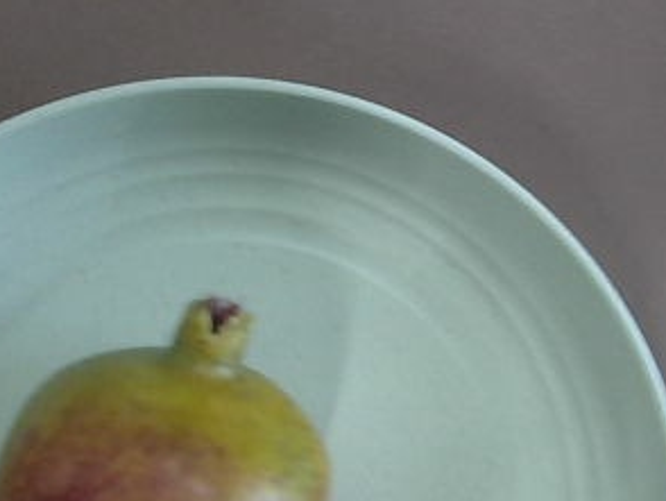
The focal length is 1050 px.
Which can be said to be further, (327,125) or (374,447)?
(374,447)

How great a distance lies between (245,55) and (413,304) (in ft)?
0.260

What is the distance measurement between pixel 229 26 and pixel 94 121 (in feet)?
0.161

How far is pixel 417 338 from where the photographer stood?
10.74 inches

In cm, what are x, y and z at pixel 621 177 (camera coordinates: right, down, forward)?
(7.8, -1.9, 27.9)

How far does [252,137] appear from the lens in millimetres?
259

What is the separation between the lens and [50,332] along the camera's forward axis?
0.893 feet

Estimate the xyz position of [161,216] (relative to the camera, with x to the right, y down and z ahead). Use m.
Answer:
(-0.044, -0.009, 0.269)

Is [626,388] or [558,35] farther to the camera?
[558,35]

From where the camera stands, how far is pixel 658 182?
27.9cm

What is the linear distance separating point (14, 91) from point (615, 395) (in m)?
0.172

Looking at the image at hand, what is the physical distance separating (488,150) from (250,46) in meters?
0.069

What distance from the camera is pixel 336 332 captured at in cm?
27.3

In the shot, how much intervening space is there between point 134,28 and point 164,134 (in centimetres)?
3.7

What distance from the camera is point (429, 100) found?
0.910 feet

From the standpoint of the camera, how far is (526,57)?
27.7 cm

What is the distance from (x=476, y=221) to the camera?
10.25 inches

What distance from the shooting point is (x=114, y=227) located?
10.58 inches

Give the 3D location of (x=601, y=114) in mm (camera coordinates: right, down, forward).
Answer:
(72, -37, 277)

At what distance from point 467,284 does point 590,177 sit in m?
0.046

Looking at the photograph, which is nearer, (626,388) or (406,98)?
(626,388)
